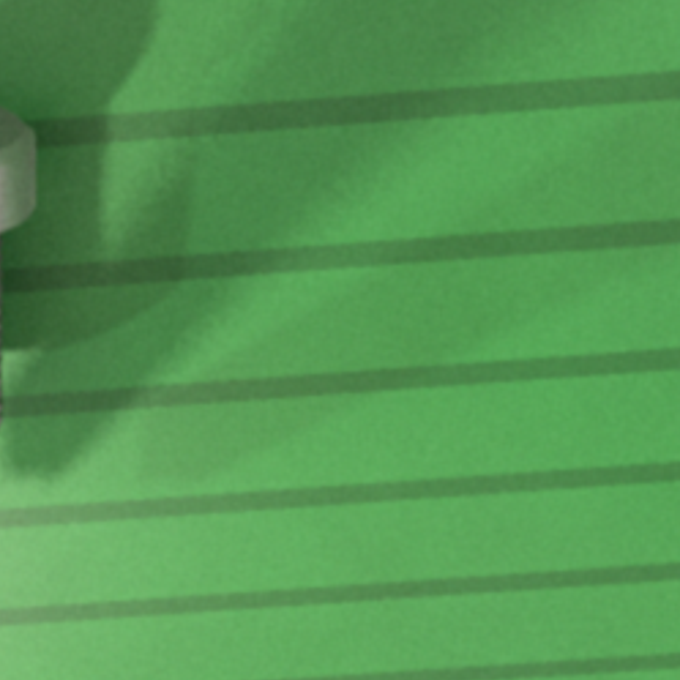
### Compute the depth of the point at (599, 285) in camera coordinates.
112 mm

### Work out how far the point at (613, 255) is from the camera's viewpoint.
110 mm

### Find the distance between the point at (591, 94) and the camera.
102 mm

